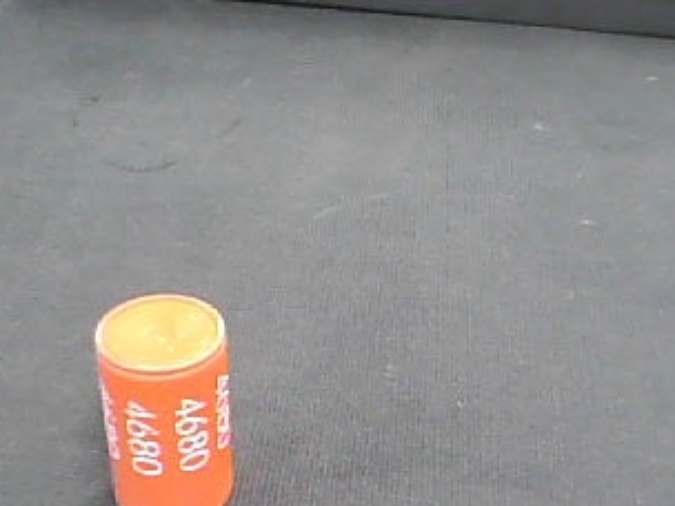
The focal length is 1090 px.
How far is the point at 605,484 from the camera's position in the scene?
0.448 m

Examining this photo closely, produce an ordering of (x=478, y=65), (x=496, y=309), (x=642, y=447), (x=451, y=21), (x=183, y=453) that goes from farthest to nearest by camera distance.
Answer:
(x=451, y=21)
(x=478, y=65)
(x=496, y=309)
(x=642, y=447)
(x=183, y=453)

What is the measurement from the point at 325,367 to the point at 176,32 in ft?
1.301

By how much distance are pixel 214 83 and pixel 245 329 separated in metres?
0.273

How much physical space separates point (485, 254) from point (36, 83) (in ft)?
1.098

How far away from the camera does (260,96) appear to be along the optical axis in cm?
73.8

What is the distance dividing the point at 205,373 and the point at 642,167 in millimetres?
390

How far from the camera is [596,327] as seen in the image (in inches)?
21.24

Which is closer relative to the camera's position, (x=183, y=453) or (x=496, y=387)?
(x=183, y=453)

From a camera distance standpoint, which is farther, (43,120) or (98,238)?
(43,120)

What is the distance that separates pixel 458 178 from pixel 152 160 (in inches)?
7.19

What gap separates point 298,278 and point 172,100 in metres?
0.217

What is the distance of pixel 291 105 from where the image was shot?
0.730m

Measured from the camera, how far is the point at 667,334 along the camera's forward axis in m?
0.537

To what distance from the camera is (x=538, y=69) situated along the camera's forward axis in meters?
0.791

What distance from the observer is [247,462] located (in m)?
0.451

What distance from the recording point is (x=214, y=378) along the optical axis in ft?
1.281

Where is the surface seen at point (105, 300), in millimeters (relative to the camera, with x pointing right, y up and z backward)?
(-113, -24, -542)

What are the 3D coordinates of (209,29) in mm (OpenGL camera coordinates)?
(-94, 164, -827)

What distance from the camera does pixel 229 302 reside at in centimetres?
54.5

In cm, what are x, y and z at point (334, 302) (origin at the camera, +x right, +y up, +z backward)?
(-0.2, -2.5, -54.8)

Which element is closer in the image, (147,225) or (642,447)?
(642,447)

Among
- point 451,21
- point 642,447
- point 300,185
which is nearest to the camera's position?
point 642,447
